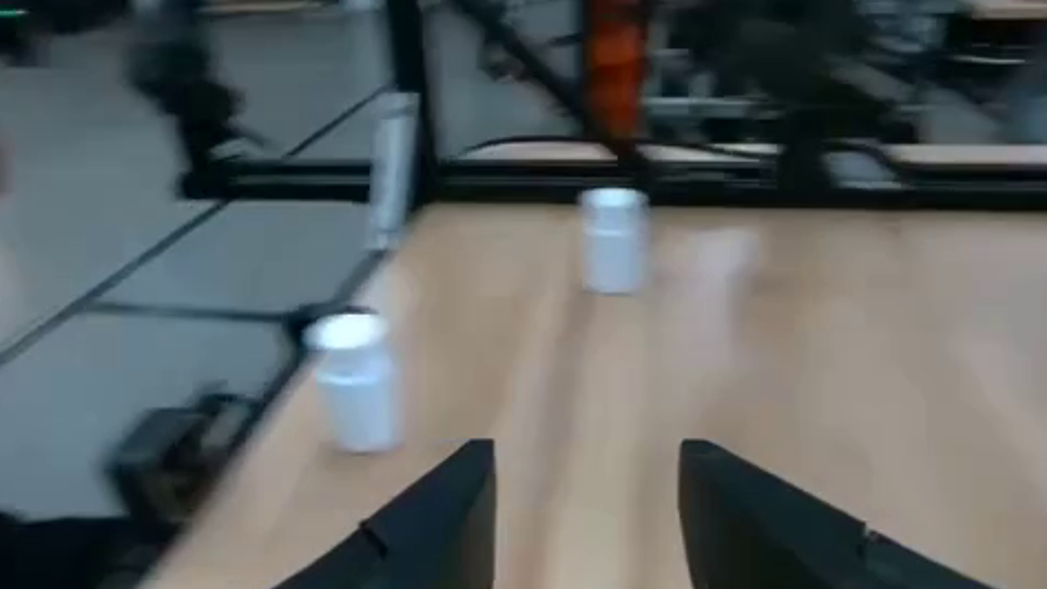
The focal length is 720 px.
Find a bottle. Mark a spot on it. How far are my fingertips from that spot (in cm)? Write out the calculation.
Where the fingertips would meet: pixel (581, 466), depth ≈ 10.9 cm
Bottle: pixel (357, 370), depth ≈ 37.6 cm
Ahead = object depth - fingertip depth = 37.6 - 10.9 = 26.7 cm
Right of the fingertips ≈ -9.1 cm
Down from the fingertips ≈ -0.4 cm
Total distance = √(ahead² + right² + down²) = √(26.7² + (-9.1)² + (-0.4)²) = 28.2 cm
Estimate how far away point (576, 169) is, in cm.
71.7
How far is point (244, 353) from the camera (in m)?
2.054
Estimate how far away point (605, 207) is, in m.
0.511
